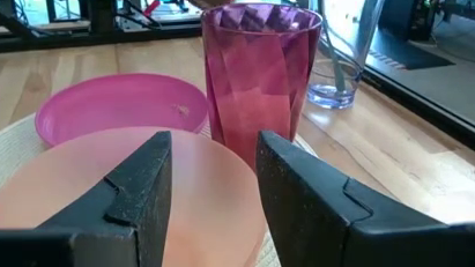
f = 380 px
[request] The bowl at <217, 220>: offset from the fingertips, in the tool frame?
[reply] 1.1 centimetres to the right, 12.9 centimetres down, 12.5 centimetres forward.
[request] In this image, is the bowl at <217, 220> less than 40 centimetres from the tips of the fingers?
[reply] Yes.
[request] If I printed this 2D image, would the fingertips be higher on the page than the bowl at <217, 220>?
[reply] Yes.
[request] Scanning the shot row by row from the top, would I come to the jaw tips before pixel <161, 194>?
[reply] Yes.
